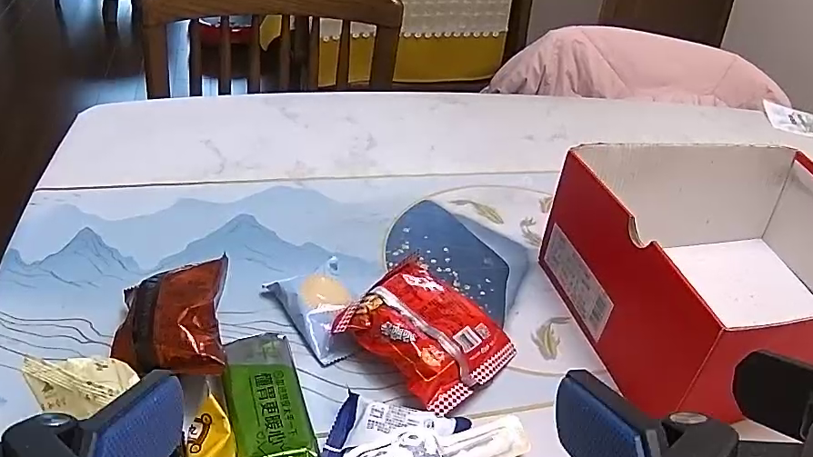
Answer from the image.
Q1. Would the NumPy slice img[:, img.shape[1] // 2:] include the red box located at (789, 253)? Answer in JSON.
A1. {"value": "yes"}

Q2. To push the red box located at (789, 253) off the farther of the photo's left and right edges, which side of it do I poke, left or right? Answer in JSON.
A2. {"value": "right"}

